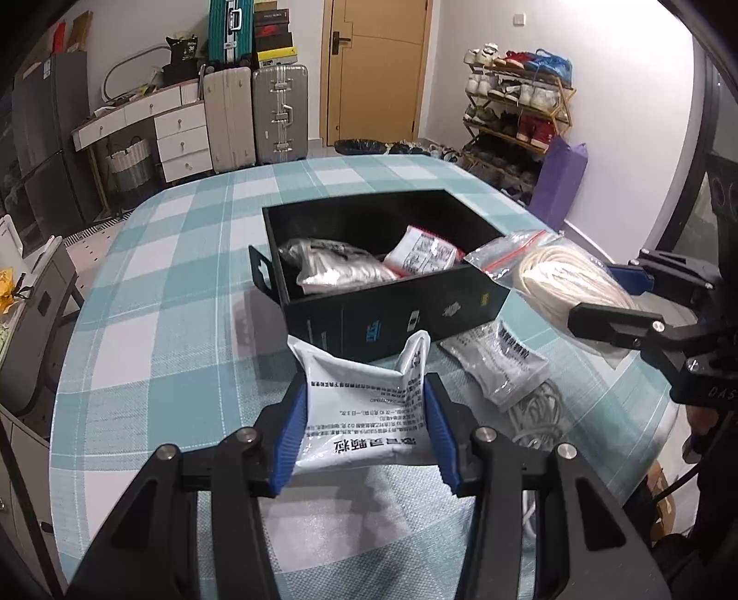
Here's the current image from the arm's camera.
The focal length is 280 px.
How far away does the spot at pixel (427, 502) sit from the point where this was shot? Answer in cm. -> 13.3 cm.
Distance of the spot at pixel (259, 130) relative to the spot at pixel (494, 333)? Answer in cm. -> 182.9 cm.
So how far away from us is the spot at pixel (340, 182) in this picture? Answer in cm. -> 44.3 cm.
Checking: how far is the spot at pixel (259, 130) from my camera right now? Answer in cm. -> 143.2 cm.
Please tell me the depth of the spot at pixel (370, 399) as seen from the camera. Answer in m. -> 0.118 m.
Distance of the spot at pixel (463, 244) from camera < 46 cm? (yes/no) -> Yes.
